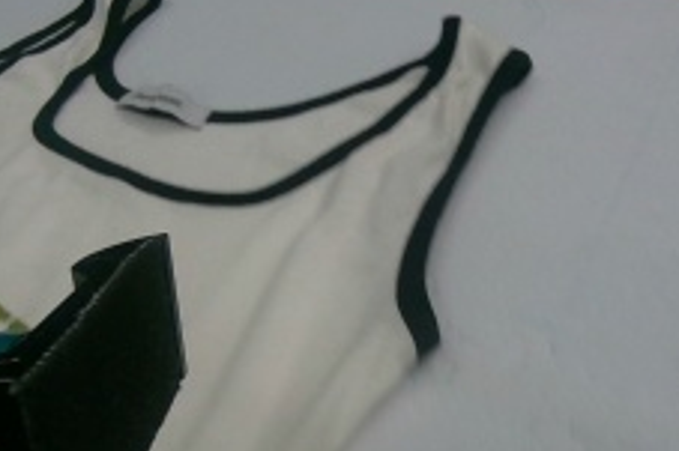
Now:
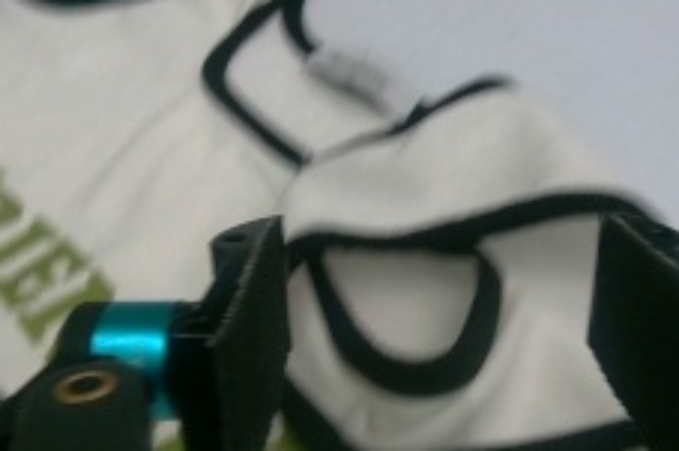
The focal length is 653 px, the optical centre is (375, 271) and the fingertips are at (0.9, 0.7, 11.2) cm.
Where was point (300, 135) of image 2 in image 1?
[121, 156]
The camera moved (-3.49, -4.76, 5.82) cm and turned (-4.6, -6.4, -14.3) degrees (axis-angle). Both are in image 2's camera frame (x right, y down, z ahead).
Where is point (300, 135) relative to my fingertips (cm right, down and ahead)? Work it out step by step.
In image 1: (121, 156)
Lens distortion: small
Corrected for the turn = (121, 156) rotated by (4.6, 6.4, 14.3) degrees = (238, 56)
Parallax in y = 56 − 135 = -79 px
Pixels from centre = 56 − 271 = -215 px
Depth = (focal length × move down − pixels from centre × move ahead) ÷ parallax = (653 × (-4.76) − (-215) × 5.82) ÷ (-79) = (-3108.28 − (-1251.3)) ÷ (-79) = -1856.98 ÷ (-79) = 23.5 cm
Right of the camera = (x − centre x) × depth ÷ focal length = (300 − 375) × 23.5 ÷ 653 = -2.7 cm
Down from the camera = (y − centre y) × depth ÷ focal length = (135 − 271) × 23.5 ÷ 653 = -4.9 cm
From the fingertips = (right, down, depth) − fingertips = (-2.7, -4.9, 23.5) − (0.9, 0.7, 11.2) = (-3.6, -5.6, 12.3) cm
Between the fingers? no
